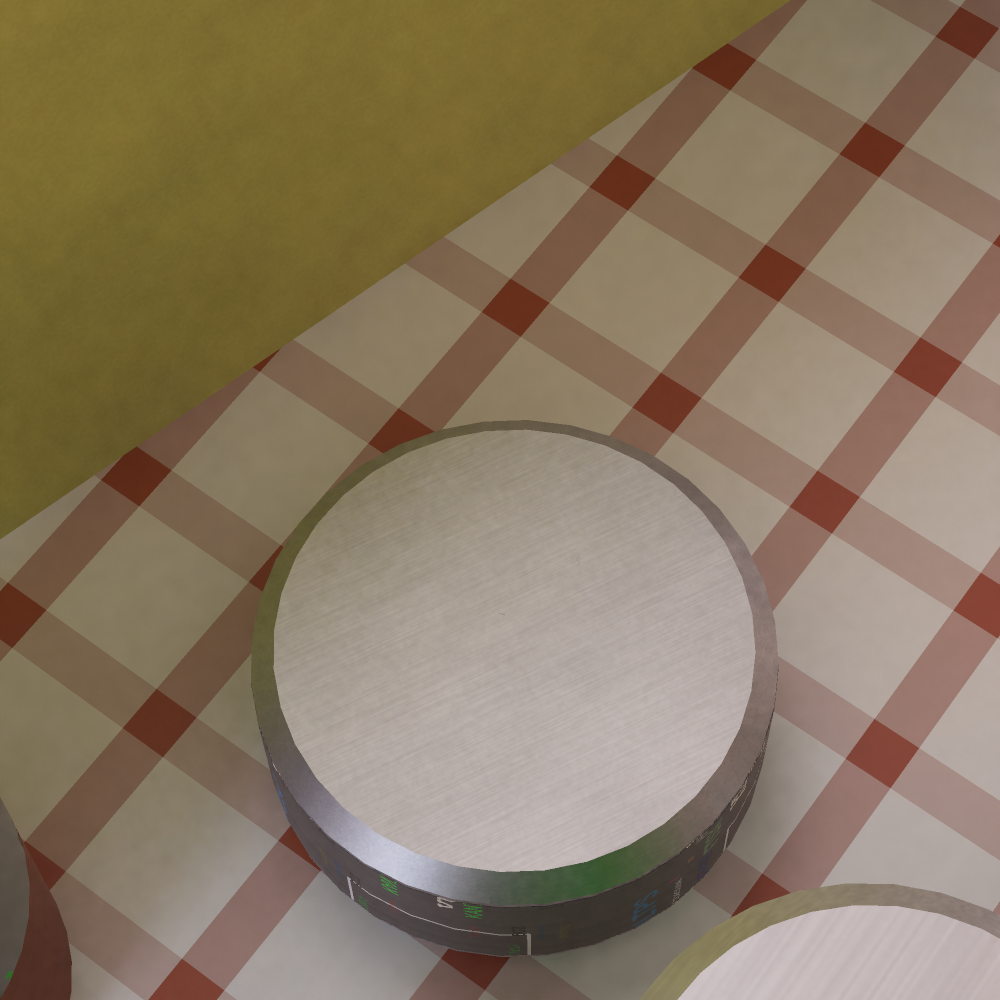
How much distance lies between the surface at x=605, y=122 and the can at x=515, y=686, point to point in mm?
137 mm
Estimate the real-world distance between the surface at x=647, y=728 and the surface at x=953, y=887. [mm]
64 mm
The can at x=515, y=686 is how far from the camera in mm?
409 mm
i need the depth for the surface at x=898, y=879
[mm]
430 mm
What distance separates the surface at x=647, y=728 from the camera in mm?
405 mm
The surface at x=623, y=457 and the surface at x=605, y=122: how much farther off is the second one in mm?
71 mm
